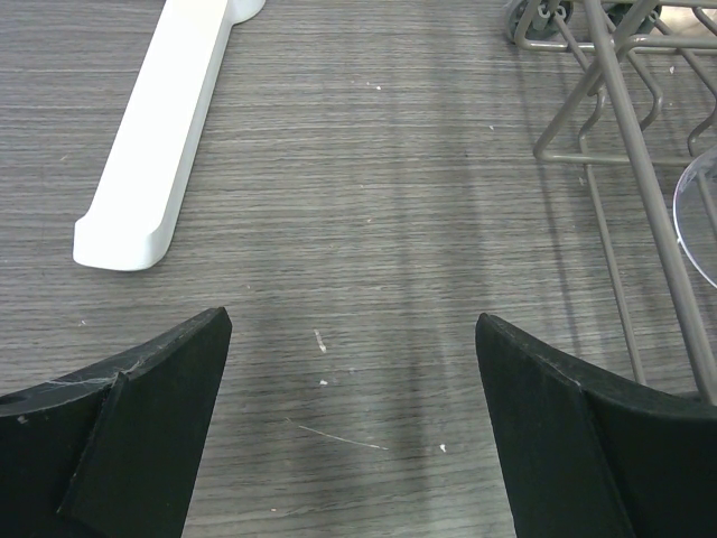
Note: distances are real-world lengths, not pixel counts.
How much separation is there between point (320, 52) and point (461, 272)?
14.9cm

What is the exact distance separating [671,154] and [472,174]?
0.119 meters

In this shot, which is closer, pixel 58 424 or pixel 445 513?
pixel 58 424

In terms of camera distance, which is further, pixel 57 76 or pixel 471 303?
pixel 57 76

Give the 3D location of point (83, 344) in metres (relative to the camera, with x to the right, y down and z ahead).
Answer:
(-0.114, 0.031, 0.180)

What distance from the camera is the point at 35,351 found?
0.177 m

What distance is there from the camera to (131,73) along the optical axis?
9.12 inches

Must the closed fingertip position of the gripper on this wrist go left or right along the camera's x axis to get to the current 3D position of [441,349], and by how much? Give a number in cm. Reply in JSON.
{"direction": "right", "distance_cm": 3.9}

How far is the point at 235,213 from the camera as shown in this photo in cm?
20.8

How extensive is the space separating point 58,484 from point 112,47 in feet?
0.812

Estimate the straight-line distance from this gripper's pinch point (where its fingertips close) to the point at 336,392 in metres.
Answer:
0.047

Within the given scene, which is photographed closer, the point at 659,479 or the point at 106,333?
the point at 659,479

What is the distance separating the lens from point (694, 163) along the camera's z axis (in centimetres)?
20.1

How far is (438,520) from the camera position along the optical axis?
0.550 ft

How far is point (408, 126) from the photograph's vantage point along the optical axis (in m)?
0.235

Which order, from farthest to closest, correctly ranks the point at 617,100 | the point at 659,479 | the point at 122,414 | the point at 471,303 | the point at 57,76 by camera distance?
the point at 57,76
the point at 471,303
the point at 617,100
the point at 122,414
the point at 659,479

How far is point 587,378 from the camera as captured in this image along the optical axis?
9.0 centimetres

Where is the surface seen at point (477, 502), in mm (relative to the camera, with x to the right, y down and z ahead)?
(47, 91, 171)

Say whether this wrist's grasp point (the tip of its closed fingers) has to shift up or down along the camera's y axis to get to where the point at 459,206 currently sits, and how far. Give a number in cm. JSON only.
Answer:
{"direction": "up", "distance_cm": 4.9}

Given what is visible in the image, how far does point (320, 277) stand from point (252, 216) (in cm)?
4.4

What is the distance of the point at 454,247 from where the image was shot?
0.692 ft

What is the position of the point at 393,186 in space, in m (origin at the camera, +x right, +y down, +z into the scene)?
(0.017, -0.042, 0.220)

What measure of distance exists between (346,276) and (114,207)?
10.1 cm

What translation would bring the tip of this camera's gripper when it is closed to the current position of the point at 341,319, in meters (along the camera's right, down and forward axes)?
(-0.006, 0.005, 0.044)

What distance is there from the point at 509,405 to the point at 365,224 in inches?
4.56

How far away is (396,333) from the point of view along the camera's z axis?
0.634 ft

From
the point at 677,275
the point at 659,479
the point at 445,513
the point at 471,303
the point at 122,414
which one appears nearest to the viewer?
the point at 659,479
